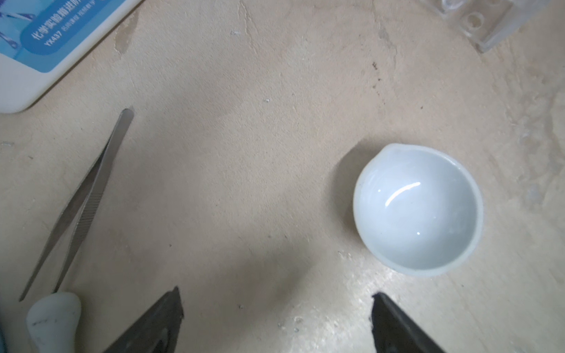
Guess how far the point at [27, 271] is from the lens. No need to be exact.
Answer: Approx. 16 cm.
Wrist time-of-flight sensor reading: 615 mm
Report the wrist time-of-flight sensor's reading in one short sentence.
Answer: The wrist time-of-flight sensor reads 615 mm.
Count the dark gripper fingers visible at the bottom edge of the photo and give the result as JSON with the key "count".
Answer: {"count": 2}
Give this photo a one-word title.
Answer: Labware
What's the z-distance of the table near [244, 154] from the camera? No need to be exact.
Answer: Approx. 16 cm.
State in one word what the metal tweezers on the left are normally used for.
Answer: Gripping
